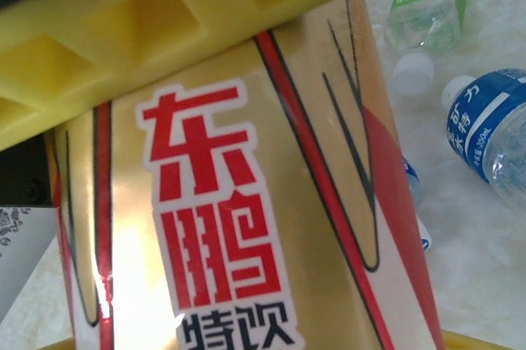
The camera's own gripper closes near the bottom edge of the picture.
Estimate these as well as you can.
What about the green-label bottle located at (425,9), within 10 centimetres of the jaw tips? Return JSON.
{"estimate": false}
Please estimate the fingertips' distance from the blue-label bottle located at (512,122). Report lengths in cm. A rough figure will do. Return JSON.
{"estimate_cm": 18}
